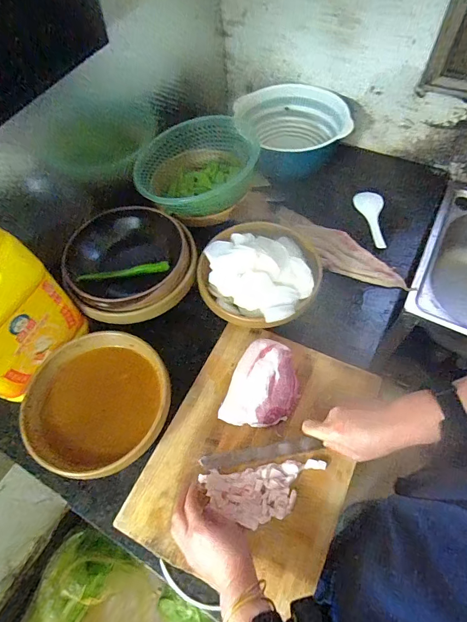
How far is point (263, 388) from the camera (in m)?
0.573
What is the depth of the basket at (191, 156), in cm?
79.0
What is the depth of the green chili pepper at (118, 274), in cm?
69.1
